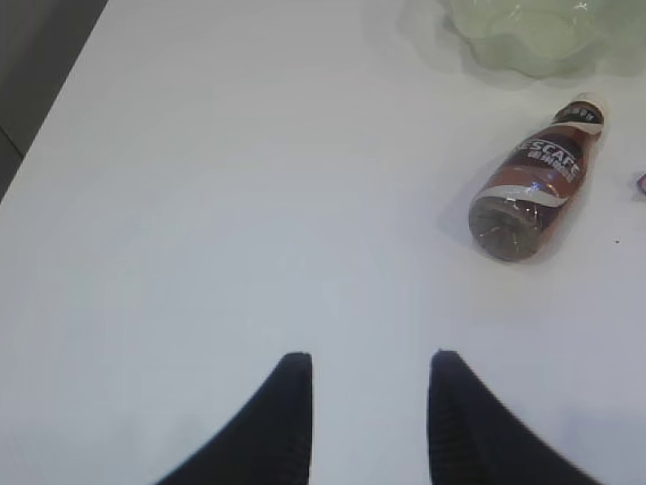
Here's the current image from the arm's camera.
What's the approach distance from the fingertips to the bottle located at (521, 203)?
roughly 0.249 m

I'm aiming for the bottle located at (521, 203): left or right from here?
right

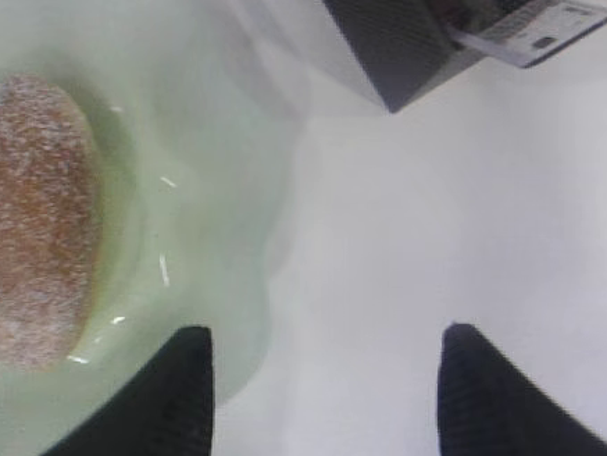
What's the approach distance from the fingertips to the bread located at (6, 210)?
roughly 0.119 m

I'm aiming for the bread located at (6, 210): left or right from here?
left

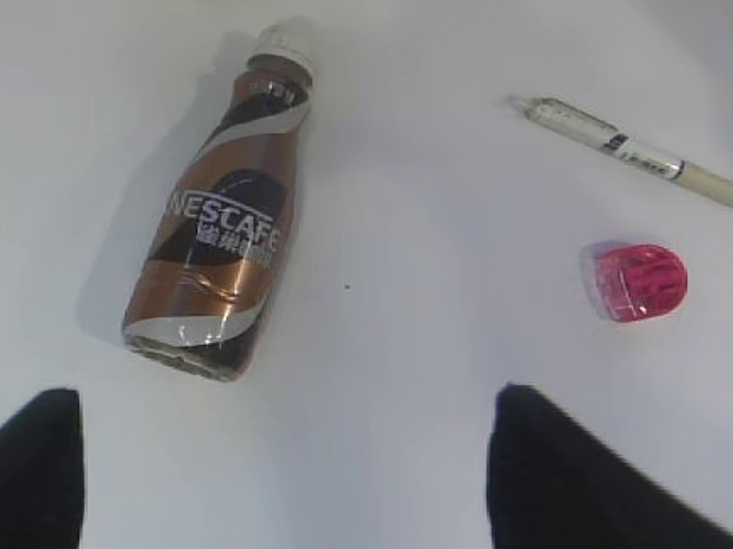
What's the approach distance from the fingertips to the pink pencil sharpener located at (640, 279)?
roughly 0.281 m

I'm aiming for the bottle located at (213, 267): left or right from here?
left

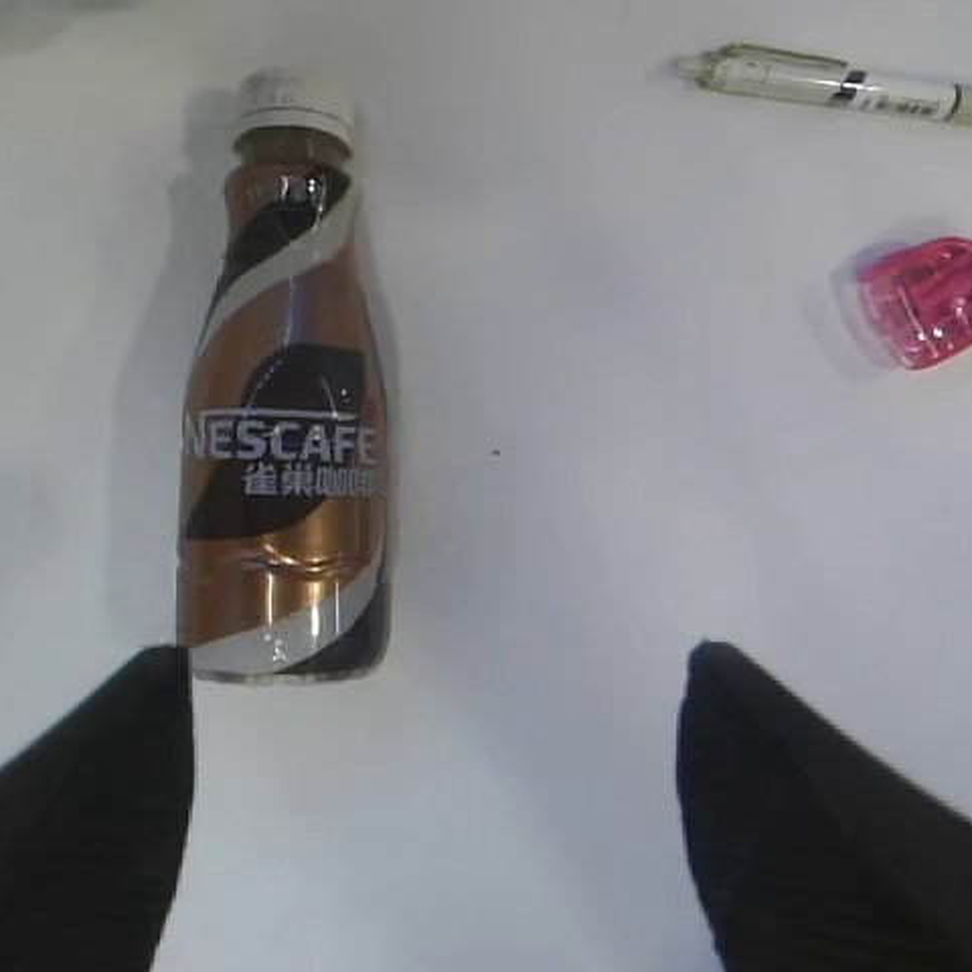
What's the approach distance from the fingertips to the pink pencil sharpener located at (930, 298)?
roughly 0.217 m

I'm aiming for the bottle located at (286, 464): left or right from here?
left

